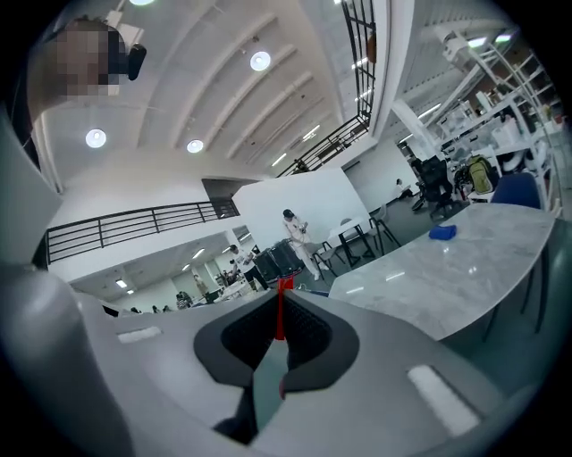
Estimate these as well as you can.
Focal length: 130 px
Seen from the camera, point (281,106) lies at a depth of 4.69 m.
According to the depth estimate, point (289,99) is 4.47 m from the camera.
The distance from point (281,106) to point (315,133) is 2.94 m.
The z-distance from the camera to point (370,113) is 3.29 m.
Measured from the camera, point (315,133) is 6.93 m away.
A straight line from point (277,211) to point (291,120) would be 4.80 m long.
